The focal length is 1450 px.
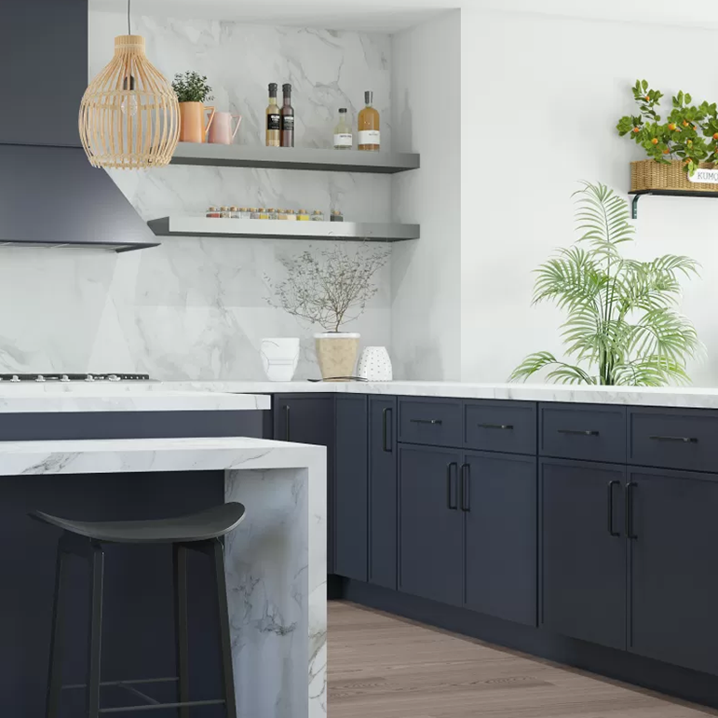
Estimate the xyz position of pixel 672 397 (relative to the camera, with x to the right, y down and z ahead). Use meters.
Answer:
(0.89, 0.11, 4.10)

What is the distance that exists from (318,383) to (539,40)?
6.16 feet

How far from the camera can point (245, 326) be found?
6.74 m

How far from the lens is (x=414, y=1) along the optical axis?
631 cm

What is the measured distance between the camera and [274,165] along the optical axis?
6.64 m

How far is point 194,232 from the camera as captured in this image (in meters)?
6.35

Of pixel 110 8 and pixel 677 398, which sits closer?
pixel 677 398

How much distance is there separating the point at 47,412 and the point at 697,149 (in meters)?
3.77

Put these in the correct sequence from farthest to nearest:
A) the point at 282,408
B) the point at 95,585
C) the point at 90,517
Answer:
the point at 282,408 > the point at 90,517 > the point at 95,585

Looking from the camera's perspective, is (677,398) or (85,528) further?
(677,398)

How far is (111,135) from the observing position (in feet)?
15.8

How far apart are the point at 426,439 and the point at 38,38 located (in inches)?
96.6

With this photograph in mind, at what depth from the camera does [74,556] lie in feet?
12.0

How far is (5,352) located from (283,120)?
163 cm

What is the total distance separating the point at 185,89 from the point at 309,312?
117 centimetres

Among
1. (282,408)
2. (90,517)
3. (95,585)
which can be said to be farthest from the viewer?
(282,408)

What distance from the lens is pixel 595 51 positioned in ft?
21.8

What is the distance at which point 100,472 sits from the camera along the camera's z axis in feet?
11.0

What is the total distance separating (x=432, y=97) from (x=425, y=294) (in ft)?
2.97

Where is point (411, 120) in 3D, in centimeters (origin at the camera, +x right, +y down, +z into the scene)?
(25, -113, 685)

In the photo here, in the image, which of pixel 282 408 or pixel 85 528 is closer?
pixel 85 528

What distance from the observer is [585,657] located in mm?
4621

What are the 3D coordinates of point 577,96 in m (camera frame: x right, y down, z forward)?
(1.00, -1.20, 6.61)
